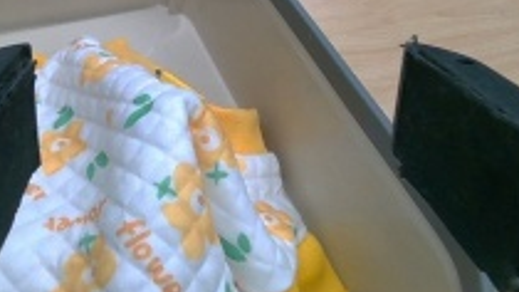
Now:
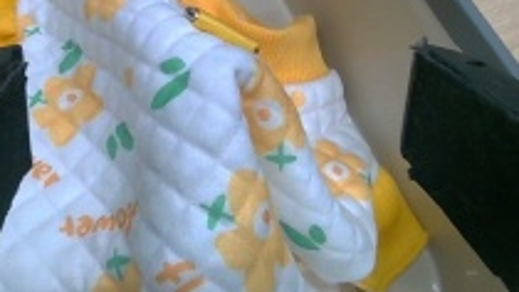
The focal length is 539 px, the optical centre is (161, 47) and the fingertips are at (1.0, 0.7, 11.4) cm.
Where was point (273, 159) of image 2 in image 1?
[211, 175]
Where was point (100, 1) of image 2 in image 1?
[92, 70]
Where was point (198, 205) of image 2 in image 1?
[151, 183]
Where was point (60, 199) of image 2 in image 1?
[45, 207]
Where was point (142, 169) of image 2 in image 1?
[113, 169]
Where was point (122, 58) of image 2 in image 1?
[105, 105]
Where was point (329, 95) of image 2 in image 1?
[267, 169]
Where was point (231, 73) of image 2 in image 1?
[182, 100]
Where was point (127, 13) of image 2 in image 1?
[112, 75]
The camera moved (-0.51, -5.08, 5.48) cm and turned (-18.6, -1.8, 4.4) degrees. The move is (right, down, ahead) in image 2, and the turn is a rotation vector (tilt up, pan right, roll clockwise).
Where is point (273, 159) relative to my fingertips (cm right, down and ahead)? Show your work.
Same point in image 1: (211, 175)
Lens distortion: small
Without the rotation = (211, 175) rotated by (18.6, 1.8, -4.4) degrees = (230, -7)
Shift in y = -7 - 159 = -166 px
Pixels from centre = -7 - 47 = -54 px
Depth = (focal length * move down - pixels from centre * move ahead) / shift = (539 * (-5.08) - (-54) * 5.48) / (-166) = (-2738.12 - (-295.92)) / (-166) = -2442.2 / (-166) = 14.7 cm
Right of the camera = (x - centre x) * depth / focal length = (273 - 161) * 14.7 / 539 = 3.1 cm
Down from the camera = (y - centre y) * depth / focal length = (159 - 47) * 14.7 / 539 = 3.1 cm
From the fingertips = (right, down, depth) - fingertips = (3.1, 3.1, 14.7) - (1.0, 0.7, 11.4) = (2.1, 2.4, 3.3) cm
Between the fingers? no
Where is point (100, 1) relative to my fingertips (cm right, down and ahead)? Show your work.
Same point in image 1: (92, 70)
Lens distortion: small
Without the rotation = (92, 70) rotated by (18.6, 1.8, -4.4) degrees = (102, -104)
Shift in y = -104 - 1 = -105 px
Pixels from centre = -104 - 47 = -151 px
Depth = (focal length * move down - pixels from centre * move ahead) / shift = (539 * (-5.08) - (-151) * 5.48) / (-105) = (-2738.12 - (-827.48)) / (-105) = -1910.64 / (-105) = 18.2 cm
Right of the camera = (x - centre x) * depth / focal length = (100 - 161) * 18.2 / 539 = -2.1 cm
Down from the camera = (y - centre y) * depth / focal length = (1 - 47) * 18.2 / 539 = -1.6 cm
From the fingertips = (right, down, depth) - fingertips = (-2.1, -1.6, 18.2) - (1.0, 0.7, 11.4) = (-3.1, -2.3, 6.8) cm
Between the fingers? no
